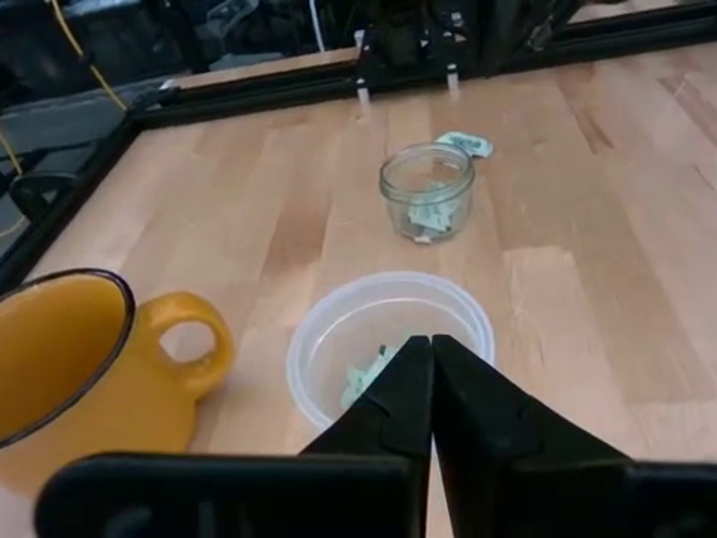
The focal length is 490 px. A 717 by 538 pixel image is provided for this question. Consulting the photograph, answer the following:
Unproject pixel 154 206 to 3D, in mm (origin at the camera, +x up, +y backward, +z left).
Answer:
(64, -502, 210)

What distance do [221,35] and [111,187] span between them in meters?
2.540

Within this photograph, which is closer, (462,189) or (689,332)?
(689,332)

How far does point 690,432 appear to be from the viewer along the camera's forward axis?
0.237m

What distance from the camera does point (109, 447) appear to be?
0.234 m

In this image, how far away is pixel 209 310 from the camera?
10.86 inches

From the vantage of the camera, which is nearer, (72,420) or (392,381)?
(392,381)

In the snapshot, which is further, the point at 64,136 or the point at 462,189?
the point at 64,136

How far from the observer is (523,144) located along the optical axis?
1.487 feet

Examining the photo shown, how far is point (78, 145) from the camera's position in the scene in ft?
9.034

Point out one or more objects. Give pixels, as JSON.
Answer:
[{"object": "clear plastic cup", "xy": [392, 347]}, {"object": "pale green packet", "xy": [366, 375]}]

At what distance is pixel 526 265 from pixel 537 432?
29.6cm

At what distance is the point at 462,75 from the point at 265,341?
1.338 ft

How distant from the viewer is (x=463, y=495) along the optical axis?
0.071 m

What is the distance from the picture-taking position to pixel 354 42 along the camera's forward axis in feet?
2.747

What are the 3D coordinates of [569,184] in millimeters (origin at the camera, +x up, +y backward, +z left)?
(70, -395, -175)

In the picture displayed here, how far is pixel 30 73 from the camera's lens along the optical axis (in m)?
3.059

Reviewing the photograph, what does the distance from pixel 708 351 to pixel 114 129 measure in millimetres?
674
